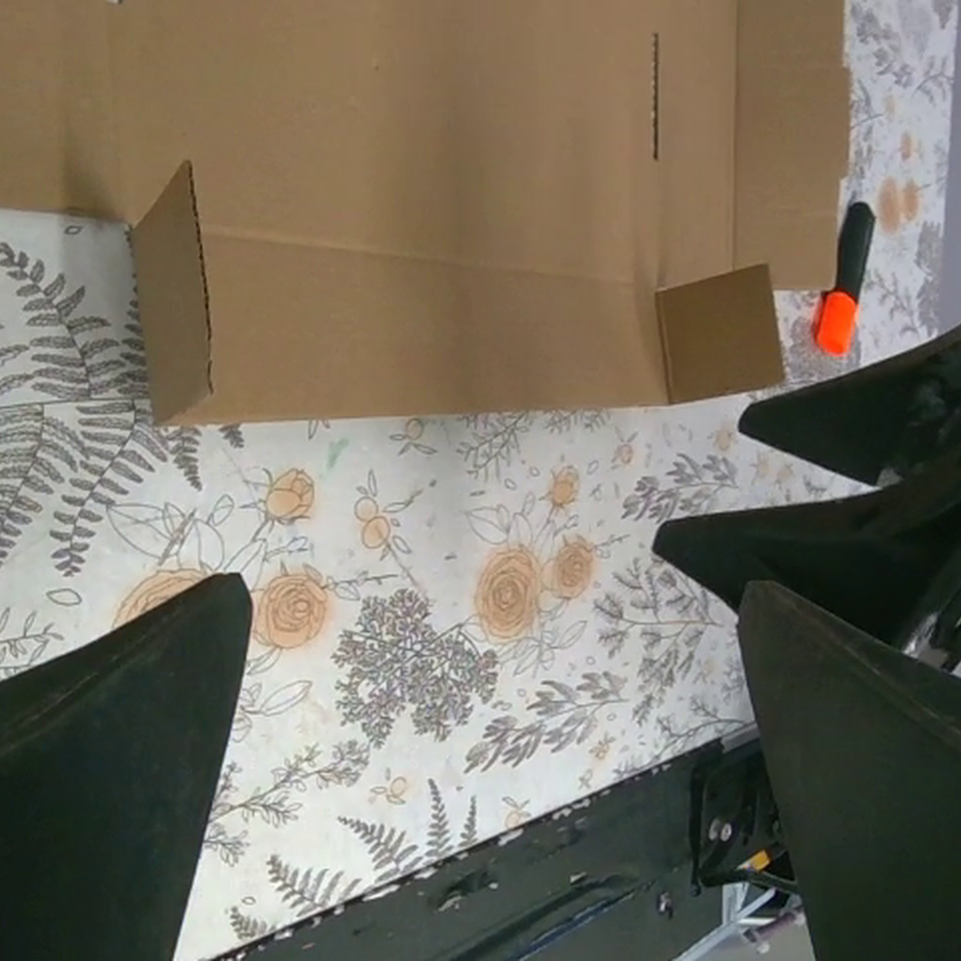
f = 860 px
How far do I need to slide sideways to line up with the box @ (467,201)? Left: 15 mm
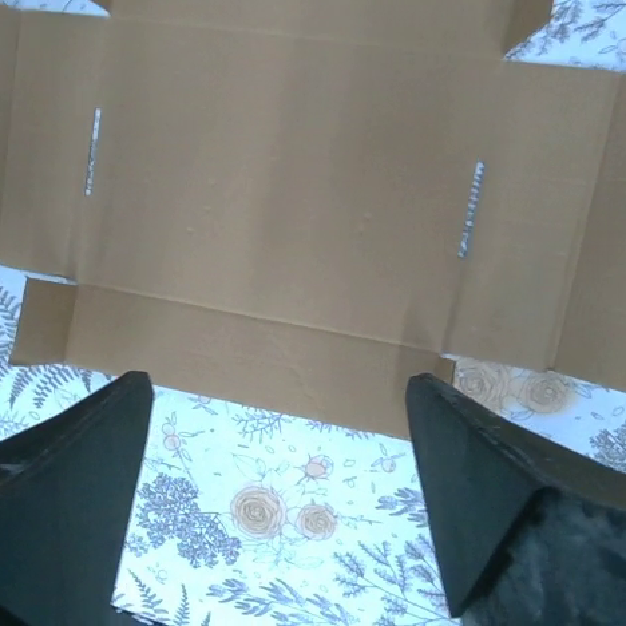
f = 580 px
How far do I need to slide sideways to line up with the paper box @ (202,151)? Left: 52 mm
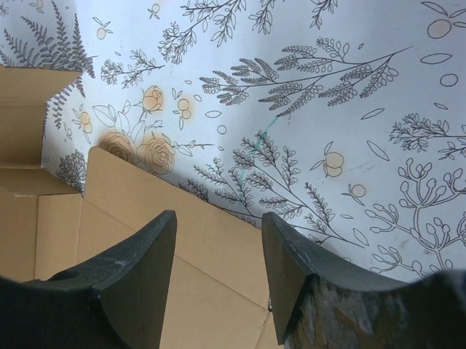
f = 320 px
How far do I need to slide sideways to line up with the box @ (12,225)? Left: 195 mm
